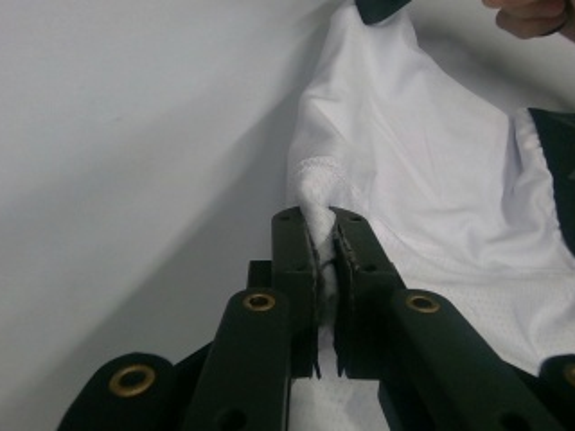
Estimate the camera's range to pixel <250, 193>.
It's roughly 0.158 meters from the lens.

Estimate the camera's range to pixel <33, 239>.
It's roughly 0.122 meters from the lens.

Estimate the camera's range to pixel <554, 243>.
It's roughly 0.200 meters from the lens.

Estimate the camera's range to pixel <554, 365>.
It's roughly 0.060 meters from the lens.

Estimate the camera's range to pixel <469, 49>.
It's roughly 0.291 meters from the lens.

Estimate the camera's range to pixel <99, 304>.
It's roughly 0.119 meters from the lens.

